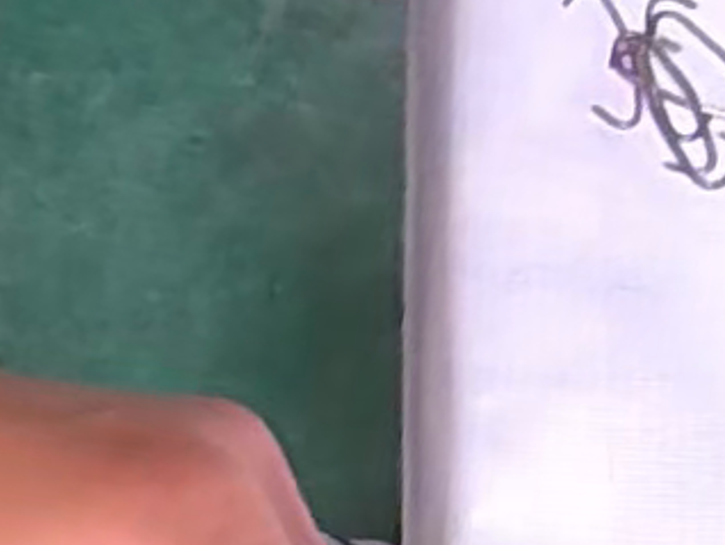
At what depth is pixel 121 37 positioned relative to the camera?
135.9cm

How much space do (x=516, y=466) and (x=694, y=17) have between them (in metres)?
0.124

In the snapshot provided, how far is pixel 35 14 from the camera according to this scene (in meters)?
1.378

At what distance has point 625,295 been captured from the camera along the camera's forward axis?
0.333 m

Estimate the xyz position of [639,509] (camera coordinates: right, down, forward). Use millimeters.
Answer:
(57, 49, 310)

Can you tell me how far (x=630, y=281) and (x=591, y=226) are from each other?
0.016 metres

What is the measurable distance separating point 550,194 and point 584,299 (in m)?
0.028

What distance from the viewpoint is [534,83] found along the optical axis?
0.357m

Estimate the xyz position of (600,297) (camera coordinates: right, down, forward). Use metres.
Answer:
(0.053, 0.006, 0.332)

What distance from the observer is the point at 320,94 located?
4.307ft

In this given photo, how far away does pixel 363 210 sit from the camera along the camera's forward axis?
49.60 inches

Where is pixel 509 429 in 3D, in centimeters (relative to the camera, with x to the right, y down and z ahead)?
(3.1, 3.3, 31.6)

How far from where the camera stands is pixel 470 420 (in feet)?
1.047

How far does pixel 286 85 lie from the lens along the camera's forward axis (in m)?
1.322

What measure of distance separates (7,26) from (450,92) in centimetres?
109.7

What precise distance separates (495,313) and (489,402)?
0.071 feet

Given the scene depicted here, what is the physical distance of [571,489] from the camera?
1.018 feet
